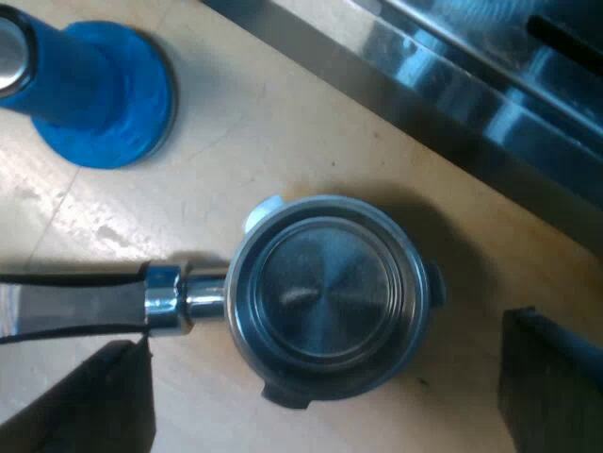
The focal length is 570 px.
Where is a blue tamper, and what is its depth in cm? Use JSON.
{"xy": [92, 84], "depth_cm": 16.7}
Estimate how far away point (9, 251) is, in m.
0.215
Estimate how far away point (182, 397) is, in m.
0.212
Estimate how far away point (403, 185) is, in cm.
20.1
